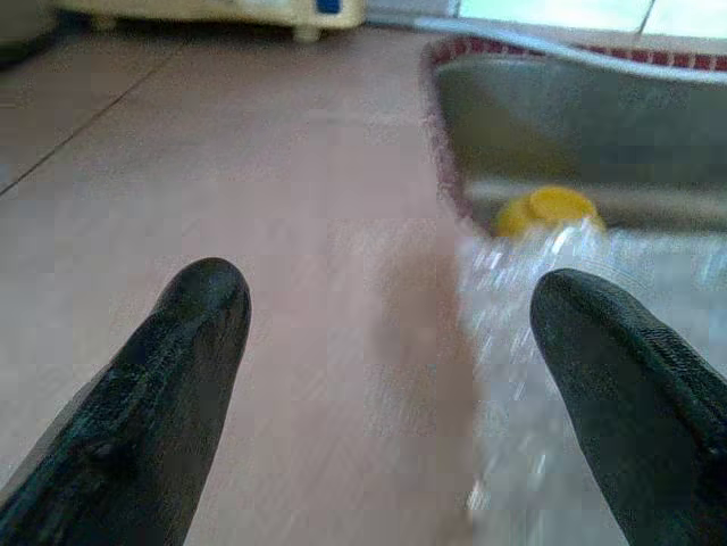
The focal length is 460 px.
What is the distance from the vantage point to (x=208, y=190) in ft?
0.688

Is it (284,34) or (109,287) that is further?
(284,34)

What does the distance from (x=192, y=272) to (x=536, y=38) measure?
1.400 feet

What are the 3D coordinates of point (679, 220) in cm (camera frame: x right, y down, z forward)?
(32.7, -5.5, 47.7)

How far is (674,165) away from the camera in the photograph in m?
0.468

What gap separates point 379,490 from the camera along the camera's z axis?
0.380ft

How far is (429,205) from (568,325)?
133mm

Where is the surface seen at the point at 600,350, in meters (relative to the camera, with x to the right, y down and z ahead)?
(0.039, 0.013, 0.077)

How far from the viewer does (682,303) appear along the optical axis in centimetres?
12.3

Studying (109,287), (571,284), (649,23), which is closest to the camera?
(571,284)

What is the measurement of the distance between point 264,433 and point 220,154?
6.22 inches

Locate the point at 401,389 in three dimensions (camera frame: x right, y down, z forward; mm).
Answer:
(10, 36, 139)

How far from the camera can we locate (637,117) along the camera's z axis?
436 millimetres

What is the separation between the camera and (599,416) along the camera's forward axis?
77 millimetres

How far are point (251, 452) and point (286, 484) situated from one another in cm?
1.3

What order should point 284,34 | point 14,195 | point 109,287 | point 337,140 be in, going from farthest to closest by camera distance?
point 284,34
point 337,140
point 14,195
point 109,287

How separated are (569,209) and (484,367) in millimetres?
347

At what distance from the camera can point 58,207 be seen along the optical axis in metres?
0.194

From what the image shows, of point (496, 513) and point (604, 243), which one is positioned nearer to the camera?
point (496, 513)

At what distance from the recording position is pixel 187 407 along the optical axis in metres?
0.068

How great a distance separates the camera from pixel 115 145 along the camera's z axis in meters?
0.234

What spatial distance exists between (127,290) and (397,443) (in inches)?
4.24

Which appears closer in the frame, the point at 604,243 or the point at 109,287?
the point at 604,243
